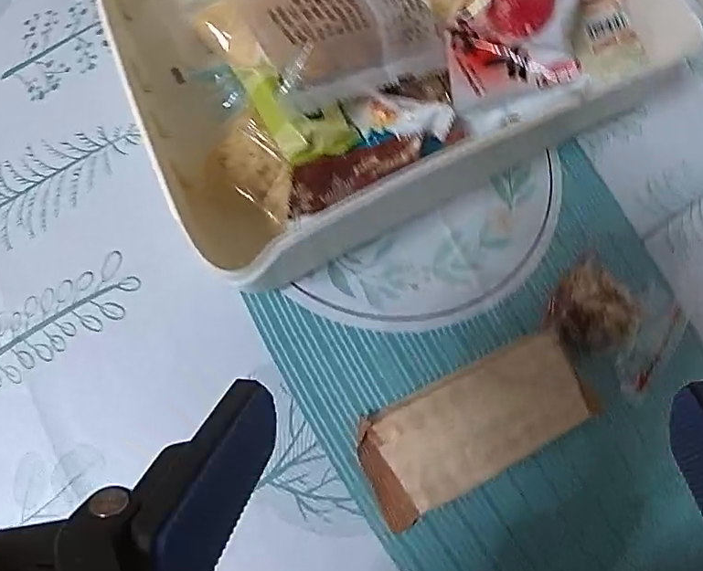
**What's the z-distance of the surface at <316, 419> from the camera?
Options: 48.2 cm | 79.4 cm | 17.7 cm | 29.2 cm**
29.2 cm

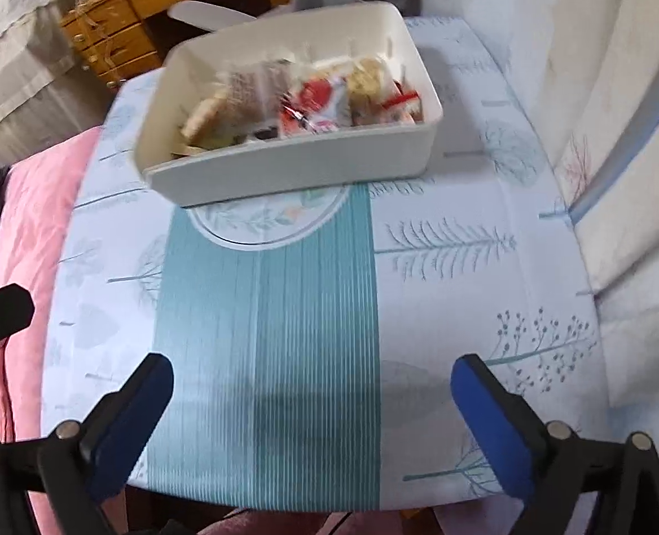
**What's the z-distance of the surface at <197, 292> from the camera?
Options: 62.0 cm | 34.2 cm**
34.2 cm

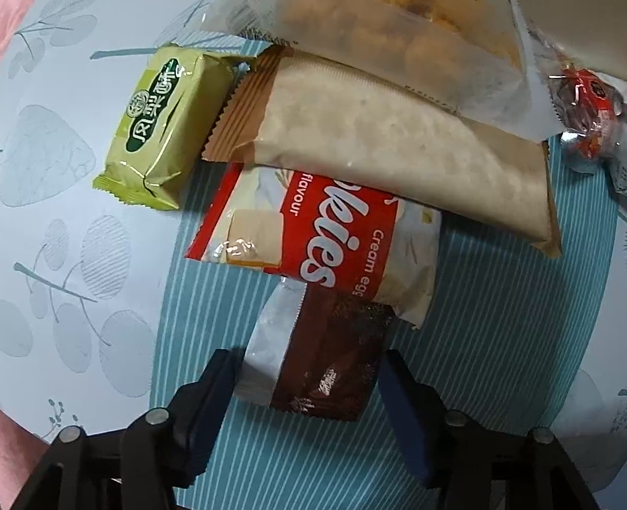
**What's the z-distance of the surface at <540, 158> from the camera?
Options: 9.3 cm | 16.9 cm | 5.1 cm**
9.3 cm

